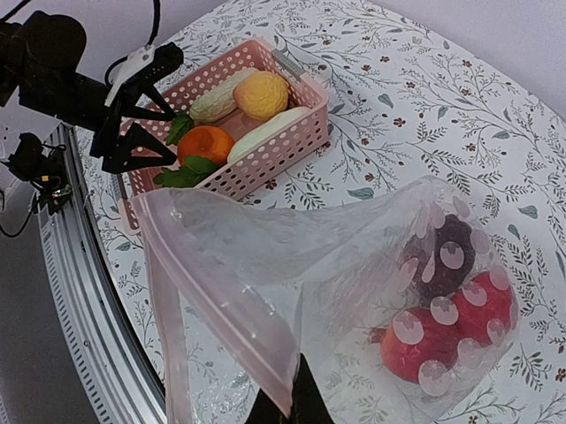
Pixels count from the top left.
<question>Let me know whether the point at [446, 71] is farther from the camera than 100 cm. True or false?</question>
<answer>False.</answer>
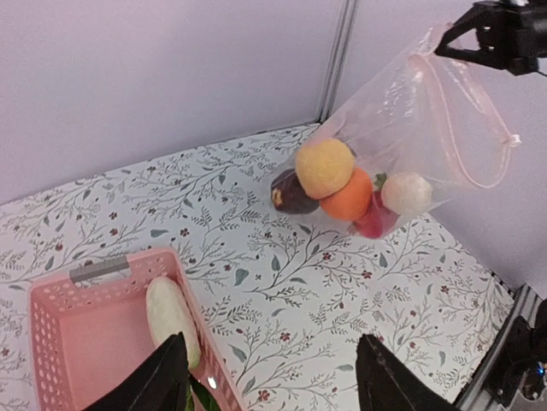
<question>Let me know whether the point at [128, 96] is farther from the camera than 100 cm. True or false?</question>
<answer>False.</answer>
